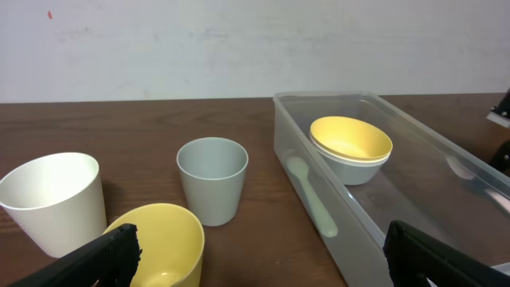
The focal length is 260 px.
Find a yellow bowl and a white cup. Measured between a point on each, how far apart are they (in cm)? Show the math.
Yellow bowl: at (347, 136), depth ~ 42.0 cm
White cup: at (68, 182), depth ~ 27.5 cm
Difference in the image plane ~ 35.4 cm
Depth difference = 42.0 - 27.5 = 14.5 cm
Distance = sqrt(difference in the image plane**2 + depth difference**2) = sqrt(35.4**2 + 14.5**2) = 38.3 cm
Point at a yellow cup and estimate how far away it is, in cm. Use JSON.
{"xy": [170, 236], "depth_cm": 23.2}
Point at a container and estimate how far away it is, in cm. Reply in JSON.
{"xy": [434, 184], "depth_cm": 33.2}
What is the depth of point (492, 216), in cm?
27.3
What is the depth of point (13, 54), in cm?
47.1
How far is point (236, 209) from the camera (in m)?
0.32
